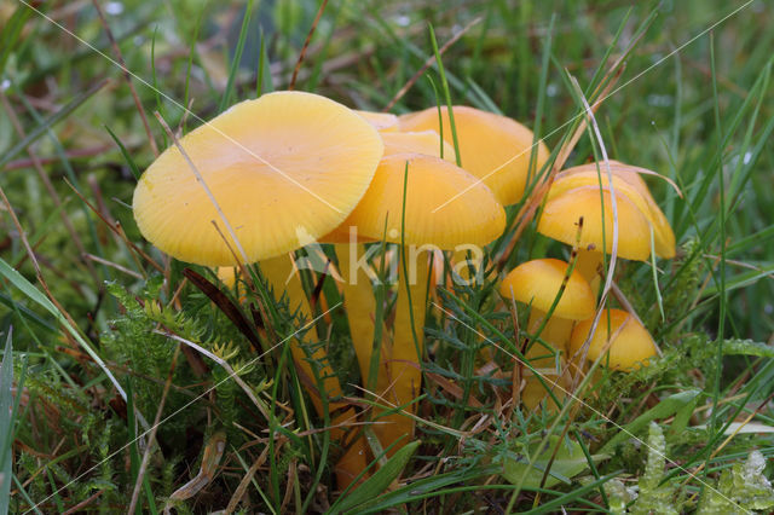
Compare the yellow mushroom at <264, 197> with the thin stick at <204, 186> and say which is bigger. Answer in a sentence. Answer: Looking at the yellow mushroom at <264, 197> and the thin stick at <204, 186>, the one that is larger in reality is the yellow mushroom.
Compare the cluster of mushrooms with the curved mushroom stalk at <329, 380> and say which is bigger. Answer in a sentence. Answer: Looking at the cluster of mushrooms and the curved mushroom stalk at <329, 380>, the one that is larger in reality is the cluster of mushrooms.
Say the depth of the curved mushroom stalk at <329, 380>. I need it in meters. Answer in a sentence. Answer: Along the camera's viewing axis, the curved mushroom stalk at <329, 380> is 0.185 meters out.
